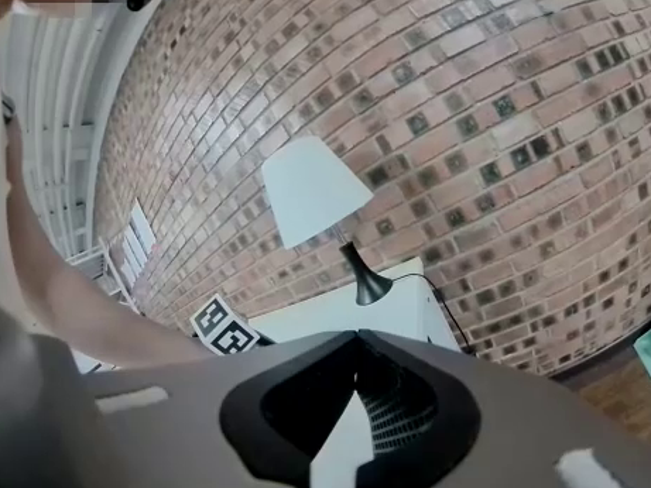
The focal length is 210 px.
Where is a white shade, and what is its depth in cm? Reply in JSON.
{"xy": [312, 188], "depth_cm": 35.7}
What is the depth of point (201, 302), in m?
0.96
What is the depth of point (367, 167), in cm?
51.3
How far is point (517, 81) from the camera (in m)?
0.35
